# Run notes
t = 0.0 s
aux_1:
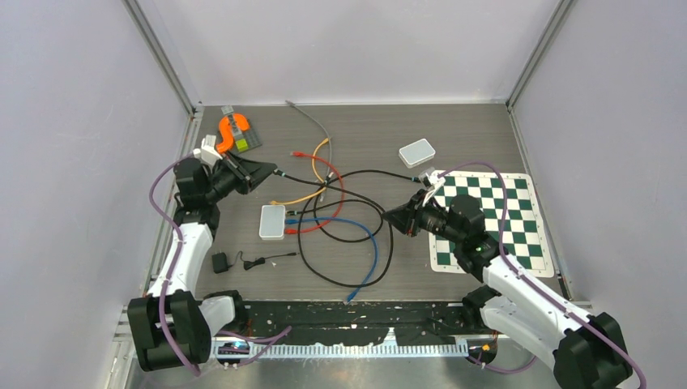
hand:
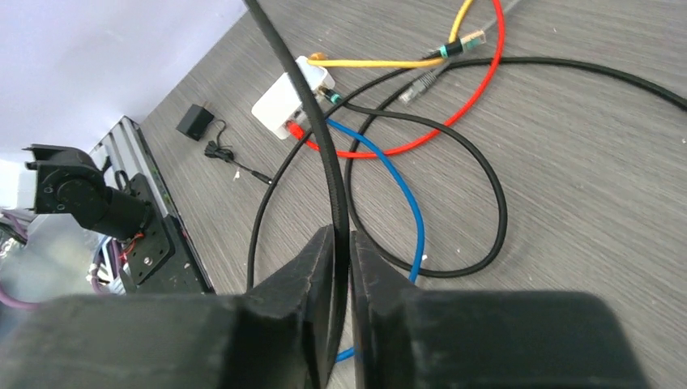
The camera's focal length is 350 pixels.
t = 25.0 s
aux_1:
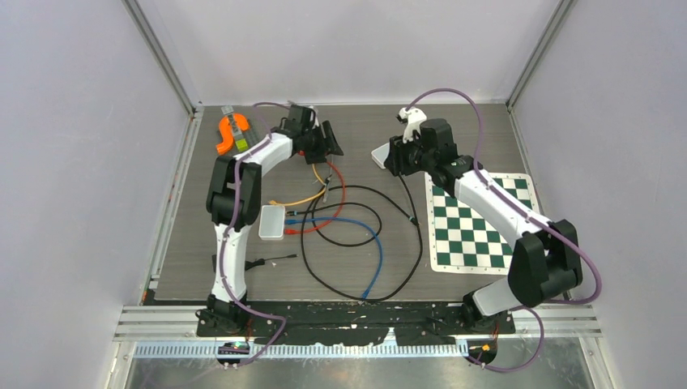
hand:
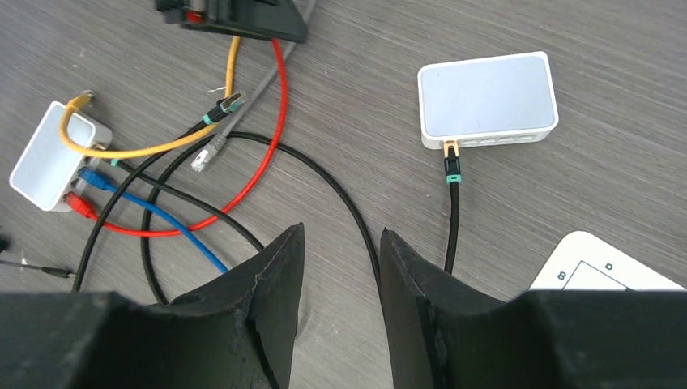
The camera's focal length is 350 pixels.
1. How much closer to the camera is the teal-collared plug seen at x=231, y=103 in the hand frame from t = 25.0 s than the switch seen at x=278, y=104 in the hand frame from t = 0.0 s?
130 mm
